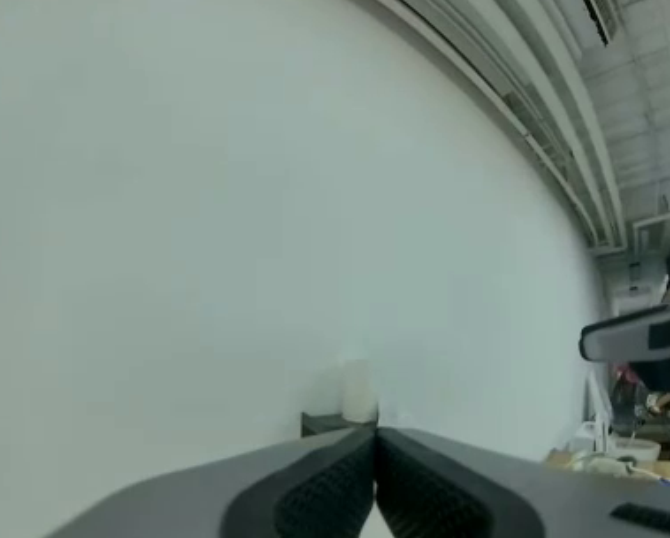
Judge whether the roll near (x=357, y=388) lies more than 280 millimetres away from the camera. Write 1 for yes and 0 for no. 1
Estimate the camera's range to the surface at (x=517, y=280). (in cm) 94.7
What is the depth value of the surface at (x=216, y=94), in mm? 458
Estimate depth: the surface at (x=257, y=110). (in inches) 19.5
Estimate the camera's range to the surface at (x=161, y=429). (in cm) 29.8
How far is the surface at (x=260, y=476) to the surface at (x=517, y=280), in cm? 117.3
